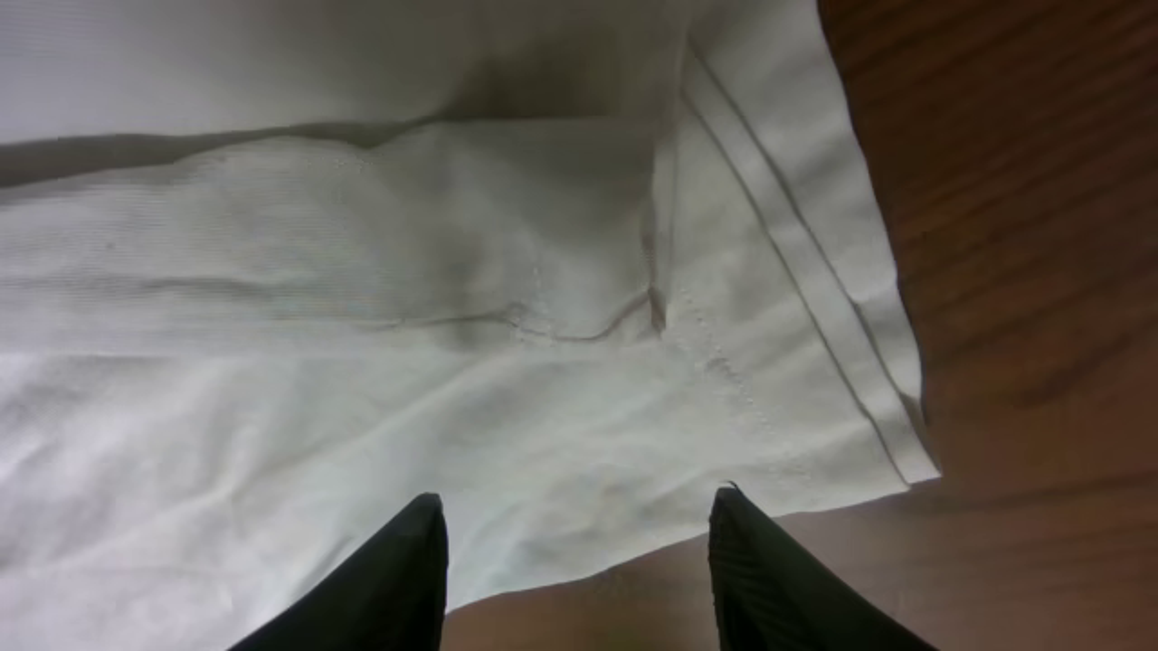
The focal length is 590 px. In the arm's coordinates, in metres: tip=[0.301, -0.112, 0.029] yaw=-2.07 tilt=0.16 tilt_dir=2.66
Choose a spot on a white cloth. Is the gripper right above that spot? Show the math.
White cloth: pixel (529, 346)
Spot straight below the gripper: (573, 373)
Gap right in the image ≈ -0.009 m
Gap up in the image ≈ 0.010 m
Image right, in the arm's axes = (cos(yaw), sin(yaw)) = (cos(-2.07), sin(-2.07)) = (-0.479, -0.878)
Image up, in the arm's axes = (-sin(yaw), cos(yaw)) = (0.878, -0.479)
Move = gap right · image right + gap up · image up = -0.009 · (-0.479, -0.878) + 0.010 · (0.878, -0.479) = (0.013, 0.003) m
Target = tip + move = (0.301, -0.112) + (0.013, 0.003) = (0.314, -0.109) m
Length of the move = √(0.013² + 0.003²) = 0.013 m
Lined up (within 0.02 m)? 0.013 < 0.02, so yes
